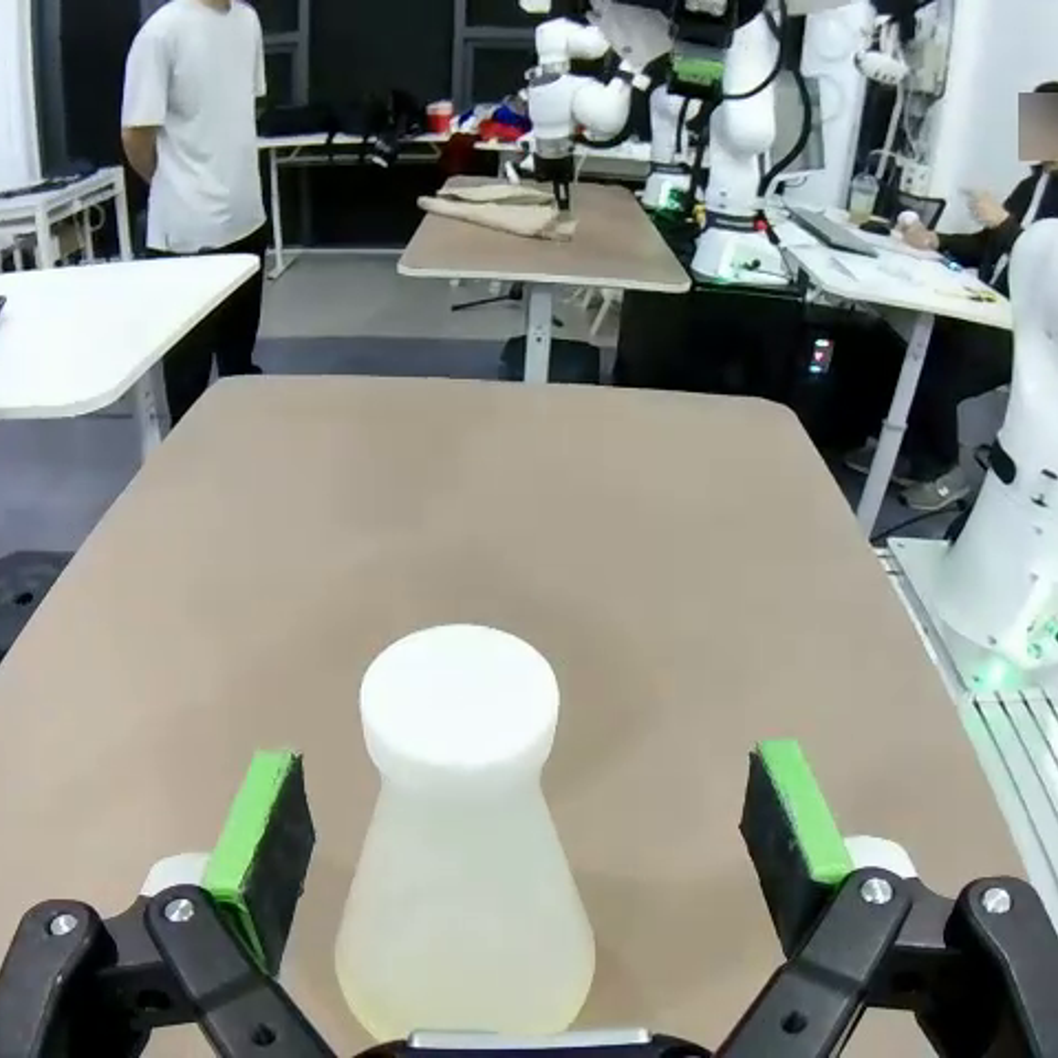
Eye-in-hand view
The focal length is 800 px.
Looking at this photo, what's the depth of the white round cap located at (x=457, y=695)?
7.8 in
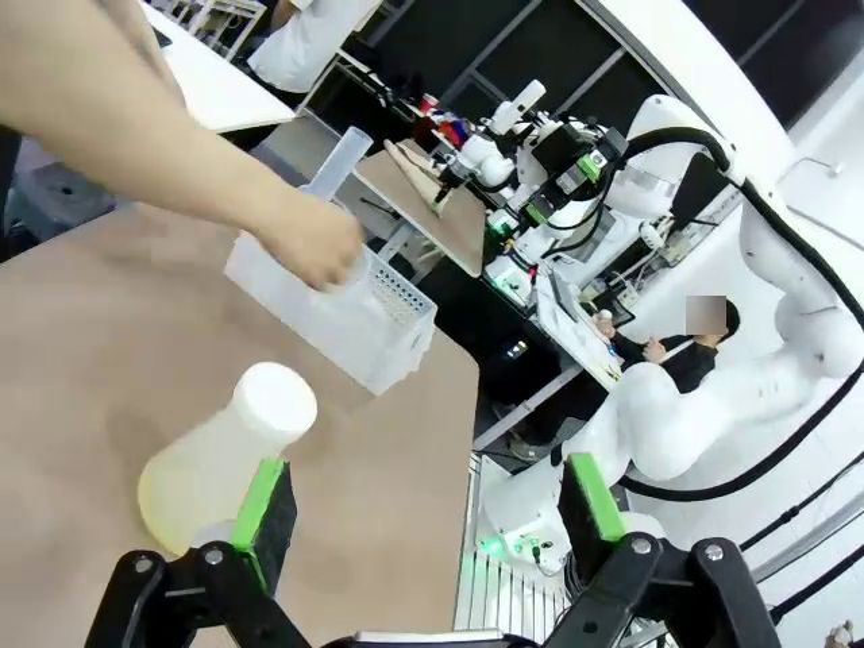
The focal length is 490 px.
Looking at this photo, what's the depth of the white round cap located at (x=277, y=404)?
10.9 in
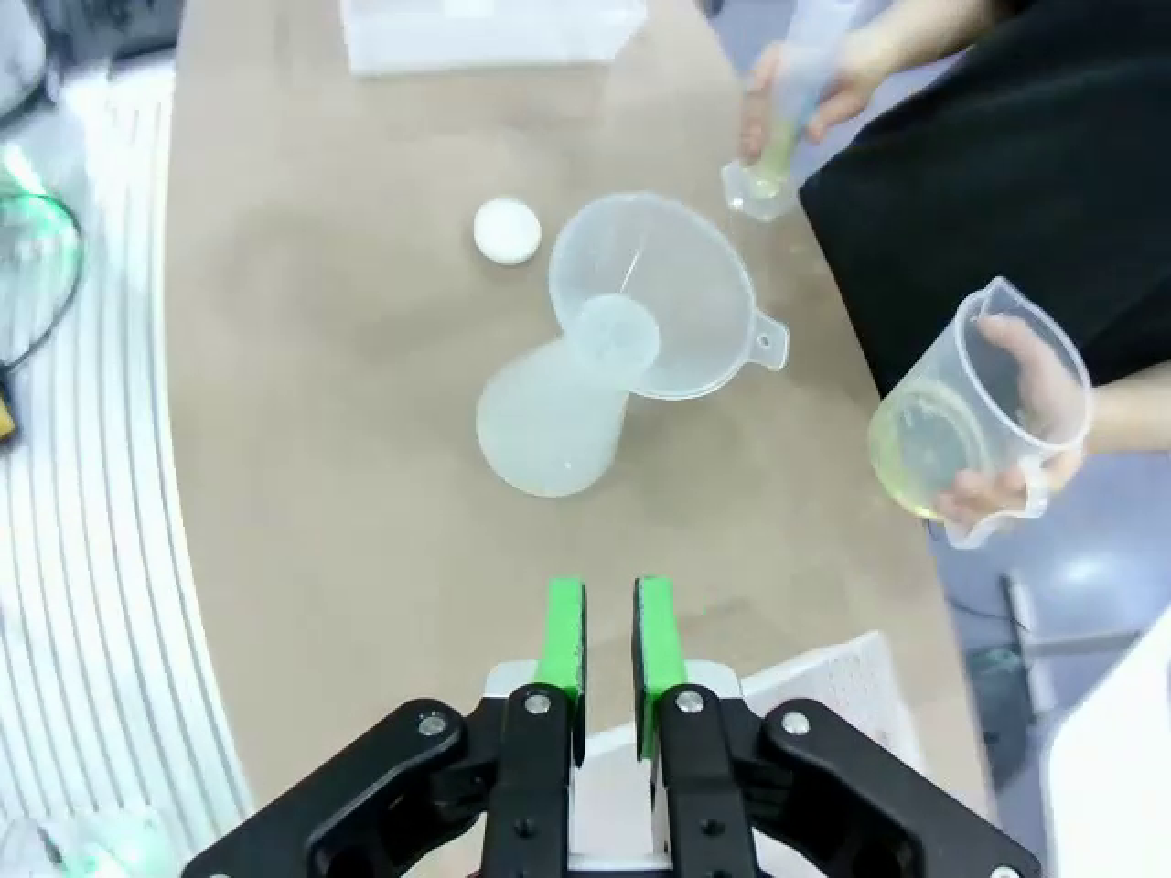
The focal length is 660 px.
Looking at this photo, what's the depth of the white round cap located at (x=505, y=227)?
20.2 in
